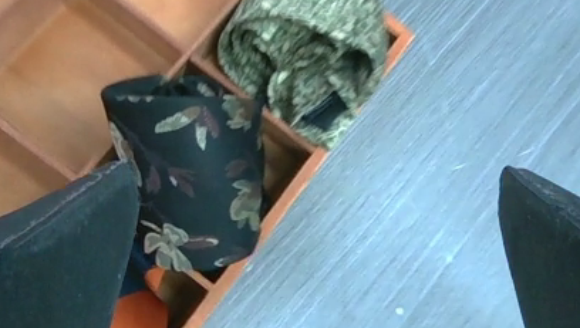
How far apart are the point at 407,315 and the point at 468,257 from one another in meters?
0.052

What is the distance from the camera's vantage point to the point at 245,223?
0.271 meters

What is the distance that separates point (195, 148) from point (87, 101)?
12.1 cm

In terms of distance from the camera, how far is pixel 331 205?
366 mm

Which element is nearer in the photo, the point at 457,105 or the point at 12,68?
the point at 12,68

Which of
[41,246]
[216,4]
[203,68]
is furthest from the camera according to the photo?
[216,4]

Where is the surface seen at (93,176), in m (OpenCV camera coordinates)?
(-0.041, 0.002, 0.131)

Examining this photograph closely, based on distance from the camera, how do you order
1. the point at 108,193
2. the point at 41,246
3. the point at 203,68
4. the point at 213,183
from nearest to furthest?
1. the point at 41,246
2. the point at 108,193
3. the point at 213,183
4. the point at 203,68

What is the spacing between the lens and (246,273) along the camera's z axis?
1.160ft

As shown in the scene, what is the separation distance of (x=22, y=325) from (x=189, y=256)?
0.168m

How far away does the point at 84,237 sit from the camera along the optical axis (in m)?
0.119

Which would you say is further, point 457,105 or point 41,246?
point 457,105

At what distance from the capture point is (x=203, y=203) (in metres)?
0.259

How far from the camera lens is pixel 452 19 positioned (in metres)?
0.394

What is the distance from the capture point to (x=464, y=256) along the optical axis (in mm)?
375

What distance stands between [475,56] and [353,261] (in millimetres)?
156

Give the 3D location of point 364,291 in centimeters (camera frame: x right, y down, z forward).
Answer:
(4.4, 7.3, 36.3)

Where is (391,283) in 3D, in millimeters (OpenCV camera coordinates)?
(60, 69, 366)

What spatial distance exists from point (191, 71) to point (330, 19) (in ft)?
0.273

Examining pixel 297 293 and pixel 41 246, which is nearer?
pixel 41 246

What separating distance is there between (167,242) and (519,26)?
27.7 cm

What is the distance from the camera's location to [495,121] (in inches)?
15.35

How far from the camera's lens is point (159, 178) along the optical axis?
0.852 feet
